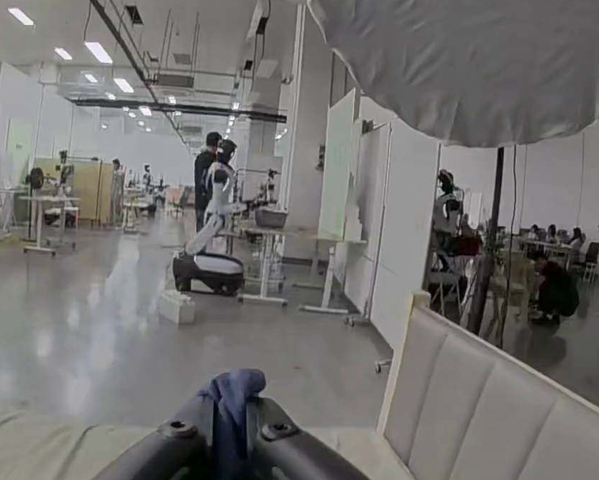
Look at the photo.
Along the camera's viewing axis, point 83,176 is 6.13 meters out.
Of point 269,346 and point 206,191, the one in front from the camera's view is point 269,346.
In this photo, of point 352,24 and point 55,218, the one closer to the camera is point 352,24.
